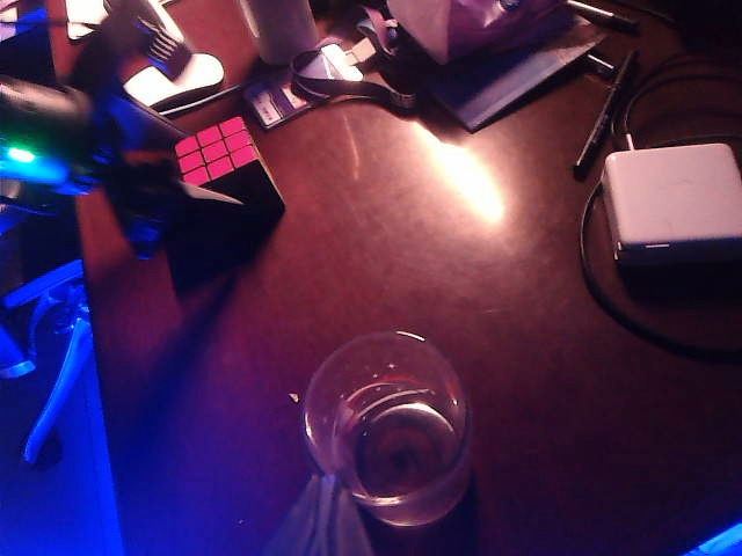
[request] how far in front of the tool tip is the cup seen at <387, 416>, along the approach
[reply] Around 16.5 cm
[request] Is it a move to the right to line the TCP up with the white power adapter seen at <674, 197>?
[reply] Yes
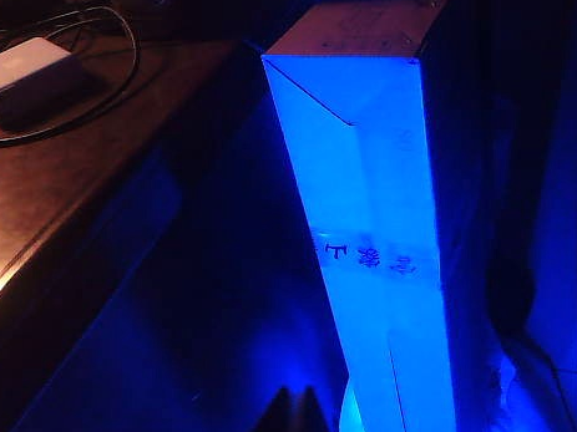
[request] how far in front of the tool tip is the white power adapter seen at <13, 85>, along the approach
[reply] Around 34.4 cm
[request] Is it a move to the right to line the TCP up with the white power adapter seen at <13, 85>?
[reply] No
